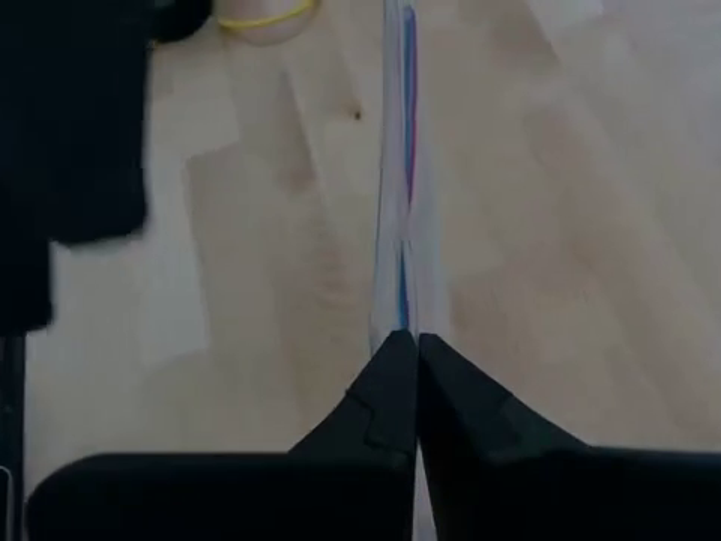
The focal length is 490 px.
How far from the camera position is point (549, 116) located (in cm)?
29.8

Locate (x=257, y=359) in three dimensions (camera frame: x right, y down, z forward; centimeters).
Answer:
(-5.8, 5.0, 27.2)

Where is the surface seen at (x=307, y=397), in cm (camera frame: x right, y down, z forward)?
(-2.8, 6.8, 25.9)

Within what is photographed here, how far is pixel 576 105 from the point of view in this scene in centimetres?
29.7

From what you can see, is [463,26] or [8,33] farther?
[463,26]

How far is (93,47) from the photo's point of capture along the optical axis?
0.063 m

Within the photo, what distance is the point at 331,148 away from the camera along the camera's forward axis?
31.7cm

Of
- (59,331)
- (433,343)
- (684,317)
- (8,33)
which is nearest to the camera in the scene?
(8,33)

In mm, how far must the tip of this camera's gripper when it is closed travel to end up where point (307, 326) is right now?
171

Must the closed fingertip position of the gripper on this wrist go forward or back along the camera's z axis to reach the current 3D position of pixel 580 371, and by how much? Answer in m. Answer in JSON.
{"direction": "forward", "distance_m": 0.131}

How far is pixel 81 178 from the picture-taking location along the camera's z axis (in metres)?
0.061

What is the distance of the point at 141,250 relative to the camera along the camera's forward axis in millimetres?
314

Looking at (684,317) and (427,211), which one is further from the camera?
(427,211)

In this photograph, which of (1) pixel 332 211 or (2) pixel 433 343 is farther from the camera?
(1) pixel 332 211

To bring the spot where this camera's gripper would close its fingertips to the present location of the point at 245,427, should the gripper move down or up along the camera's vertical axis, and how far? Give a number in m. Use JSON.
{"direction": "down", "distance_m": 0.065}

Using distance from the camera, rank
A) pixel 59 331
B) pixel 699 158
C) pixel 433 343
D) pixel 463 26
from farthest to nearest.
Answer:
1. pixel 463 26
2. pixel 59 331
3. pixel 699 158
4. pixel 433 343

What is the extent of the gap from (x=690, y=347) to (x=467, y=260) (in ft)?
0.381

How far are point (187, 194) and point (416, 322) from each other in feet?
0.581

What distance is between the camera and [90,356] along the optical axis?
29.1cm

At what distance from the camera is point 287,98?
1.116 feet

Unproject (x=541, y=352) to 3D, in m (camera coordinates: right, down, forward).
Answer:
(0.092, 0.042, 0.247)

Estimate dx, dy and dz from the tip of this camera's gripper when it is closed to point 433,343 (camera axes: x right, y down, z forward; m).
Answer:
(0.004, -0.005, -0.015)

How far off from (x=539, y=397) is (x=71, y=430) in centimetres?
25.9

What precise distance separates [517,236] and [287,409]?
15.8 cm

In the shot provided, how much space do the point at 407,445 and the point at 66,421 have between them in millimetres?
287

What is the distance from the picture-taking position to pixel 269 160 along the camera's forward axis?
32.3cm

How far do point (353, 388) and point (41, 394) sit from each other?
11.43 inches
